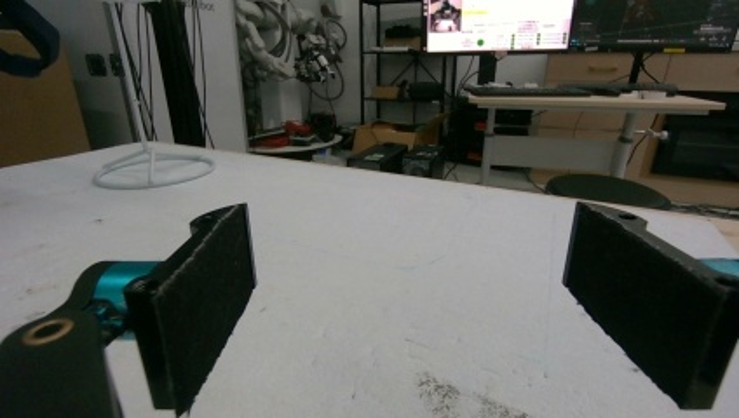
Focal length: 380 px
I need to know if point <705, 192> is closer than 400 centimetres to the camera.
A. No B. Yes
B.
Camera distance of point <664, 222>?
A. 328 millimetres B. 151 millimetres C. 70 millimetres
A.
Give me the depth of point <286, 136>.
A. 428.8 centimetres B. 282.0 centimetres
B.
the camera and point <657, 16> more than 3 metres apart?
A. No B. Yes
A.
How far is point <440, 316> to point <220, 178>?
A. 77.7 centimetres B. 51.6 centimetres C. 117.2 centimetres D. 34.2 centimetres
D.
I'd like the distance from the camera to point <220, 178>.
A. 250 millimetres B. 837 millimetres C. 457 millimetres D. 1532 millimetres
C.
